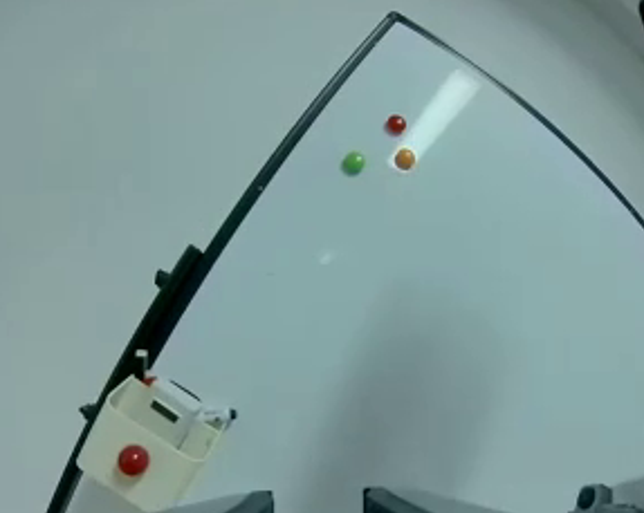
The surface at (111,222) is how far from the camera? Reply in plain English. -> The camera is 43cm from the surface at (111,222).
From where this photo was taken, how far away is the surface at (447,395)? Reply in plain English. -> Close to 44cm.
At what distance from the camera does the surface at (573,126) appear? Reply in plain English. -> Around 61cm.
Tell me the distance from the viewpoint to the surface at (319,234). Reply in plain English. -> Maybe 47cm.
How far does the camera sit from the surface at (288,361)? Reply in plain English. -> Close to 42cm.
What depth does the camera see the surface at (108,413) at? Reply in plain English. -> Approximately 28cm.
